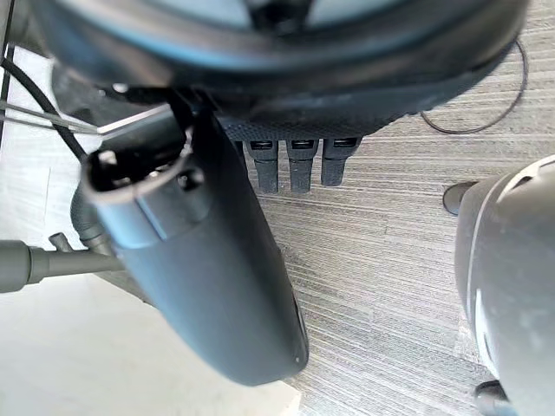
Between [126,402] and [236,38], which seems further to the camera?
[126,402]

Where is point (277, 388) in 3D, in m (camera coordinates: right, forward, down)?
(-0.011, 0.660, 0.441)

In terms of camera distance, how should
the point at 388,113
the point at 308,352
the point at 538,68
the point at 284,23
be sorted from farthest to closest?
the point at 538,68 > the point at 308,352 > the point at 388,113 > the point at 284,23

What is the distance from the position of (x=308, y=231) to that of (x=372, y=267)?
180 mm

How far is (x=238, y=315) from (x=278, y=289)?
12 mm

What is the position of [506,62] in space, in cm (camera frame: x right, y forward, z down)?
(42.6, 49.2, -28.1)

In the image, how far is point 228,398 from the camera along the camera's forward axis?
601mm

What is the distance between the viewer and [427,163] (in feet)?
1.830

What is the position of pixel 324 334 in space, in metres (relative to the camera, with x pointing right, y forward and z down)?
(0.108, 0.660, 0.306)

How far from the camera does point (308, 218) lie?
69.5cm

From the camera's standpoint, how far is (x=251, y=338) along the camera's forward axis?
6.5 cm

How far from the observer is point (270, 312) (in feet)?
0.215

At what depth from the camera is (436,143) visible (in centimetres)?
55.0

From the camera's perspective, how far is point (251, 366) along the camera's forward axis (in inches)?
2.74

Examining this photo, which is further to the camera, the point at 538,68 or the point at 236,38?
the point at 538,68

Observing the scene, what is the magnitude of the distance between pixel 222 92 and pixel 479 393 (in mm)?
696

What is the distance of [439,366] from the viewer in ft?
1.762

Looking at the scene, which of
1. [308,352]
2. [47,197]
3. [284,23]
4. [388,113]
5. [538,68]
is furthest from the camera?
[47,197]

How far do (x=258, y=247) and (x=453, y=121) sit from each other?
62.1 centimetres

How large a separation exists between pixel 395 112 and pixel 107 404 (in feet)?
2.372

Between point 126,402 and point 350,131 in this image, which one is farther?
point 126,402

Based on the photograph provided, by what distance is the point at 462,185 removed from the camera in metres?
0.517

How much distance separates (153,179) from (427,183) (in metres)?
0.611
